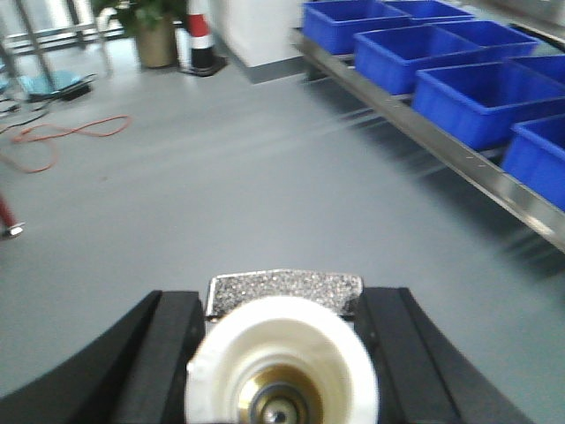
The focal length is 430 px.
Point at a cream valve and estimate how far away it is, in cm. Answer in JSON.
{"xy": [266, 339], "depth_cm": 12.2}
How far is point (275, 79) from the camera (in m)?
2.65
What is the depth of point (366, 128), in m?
2.20
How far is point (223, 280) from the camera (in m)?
0.29
